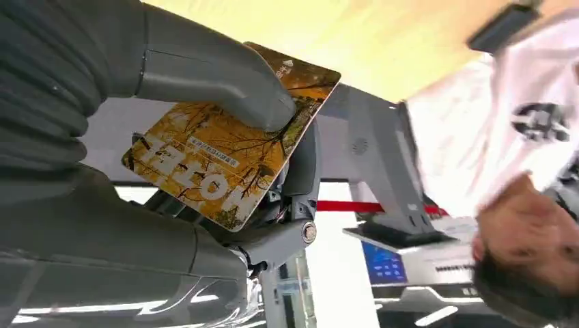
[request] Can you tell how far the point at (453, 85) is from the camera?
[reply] 551 mm
